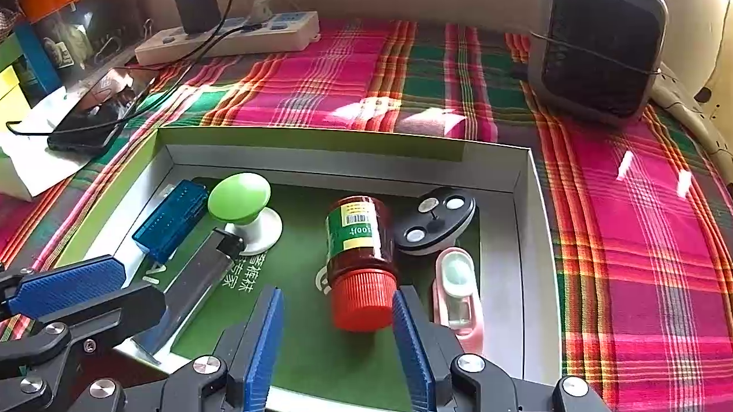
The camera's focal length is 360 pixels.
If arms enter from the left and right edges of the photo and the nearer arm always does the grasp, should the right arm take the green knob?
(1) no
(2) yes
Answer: 1
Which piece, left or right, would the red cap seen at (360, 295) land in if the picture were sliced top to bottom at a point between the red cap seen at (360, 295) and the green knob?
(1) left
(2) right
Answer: 2
